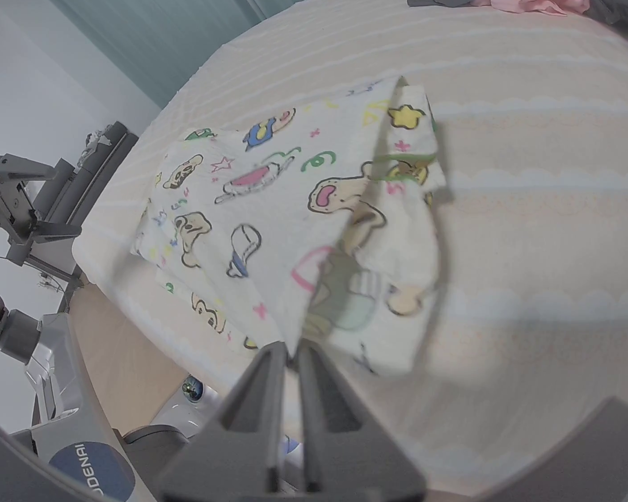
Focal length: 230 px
Along the viewing direction, how far away is the spot at pixel column 423, row 37, in millimeters? Digits only. Answer: 211
Looking at this photo, what's the depth of the spot at pixel column 295, row 42, in millimeters? Digits only. Answer: 398
Calculate the distance from the spot at pixel column 225, row 140 to the spot at pixel column 103, row 47. (Unit: millimeters) Digits only. Answer: 2742
camera distance: the spot at pixel column 225, row 140 less than the spot at pixel column 299, row 231? Answer: no
What depth would a depth sensor at the camera report for the spot at pixel column 103, row 47, in millimeters? Digits only. Answer: 1111
Identify whichever of the spot at pixel column 267, row 114 and the spot at pixel column 115, row 134 lies farther from the camera. Answer: spot at pixel column 115, row 134
